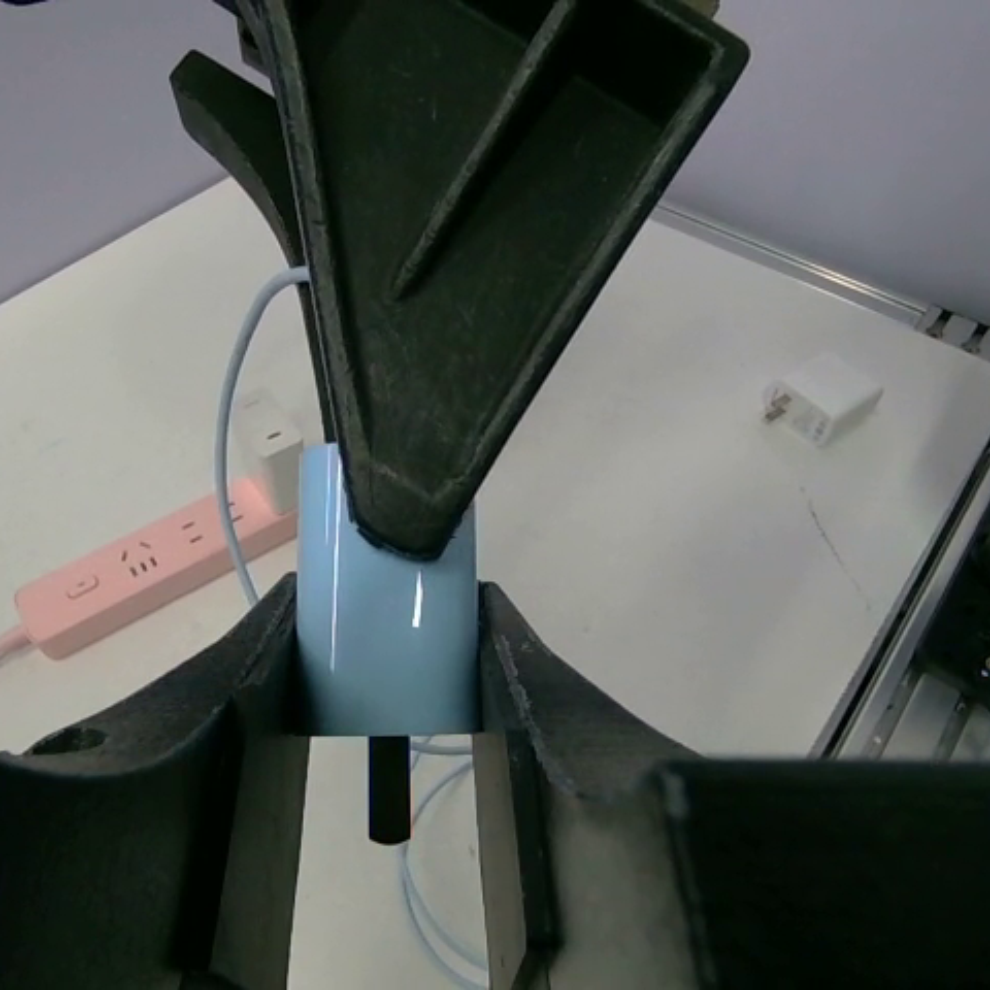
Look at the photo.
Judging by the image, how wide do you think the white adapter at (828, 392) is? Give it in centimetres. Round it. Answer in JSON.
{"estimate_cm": 6}

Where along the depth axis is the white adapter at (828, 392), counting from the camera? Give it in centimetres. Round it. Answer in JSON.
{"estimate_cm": 57}

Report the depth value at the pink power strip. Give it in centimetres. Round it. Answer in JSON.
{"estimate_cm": 49}

